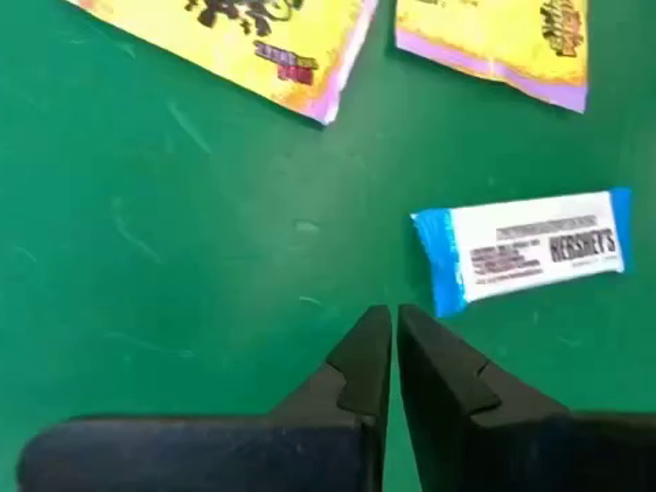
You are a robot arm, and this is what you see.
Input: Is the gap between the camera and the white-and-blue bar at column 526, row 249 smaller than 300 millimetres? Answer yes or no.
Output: yes
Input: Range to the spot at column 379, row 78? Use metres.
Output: 0.15 metres
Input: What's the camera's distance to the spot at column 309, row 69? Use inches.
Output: 5 inches
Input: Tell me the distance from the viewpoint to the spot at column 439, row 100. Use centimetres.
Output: 15 centimetres
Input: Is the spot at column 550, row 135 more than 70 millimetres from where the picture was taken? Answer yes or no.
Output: yes
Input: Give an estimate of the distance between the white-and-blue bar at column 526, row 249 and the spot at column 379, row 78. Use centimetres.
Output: 7 centimetres
